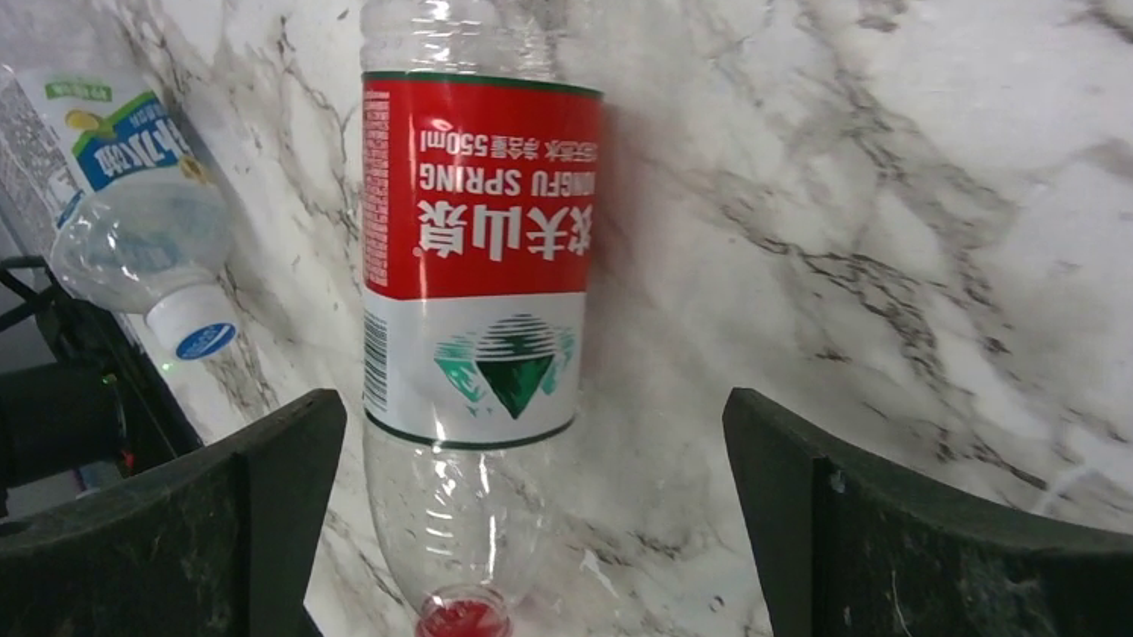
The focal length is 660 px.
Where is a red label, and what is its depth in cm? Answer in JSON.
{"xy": [481, 146], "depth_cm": 15.0}
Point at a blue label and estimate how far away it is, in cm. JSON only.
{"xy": [204, 343], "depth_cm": 27.2}
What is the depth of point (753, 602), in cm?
19.7
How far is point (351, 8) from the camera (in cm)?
24.0
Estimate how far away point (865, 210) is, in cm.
16.0
